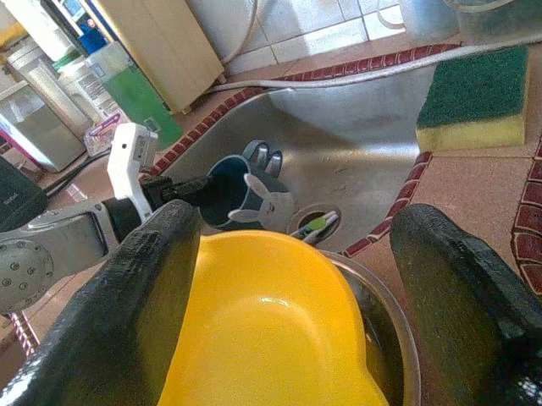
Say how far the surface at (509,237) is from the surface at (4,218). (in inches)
28 inches

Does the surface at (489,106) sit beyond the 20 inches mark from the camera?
No

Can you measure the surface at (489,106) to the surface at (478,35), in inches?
5 inches

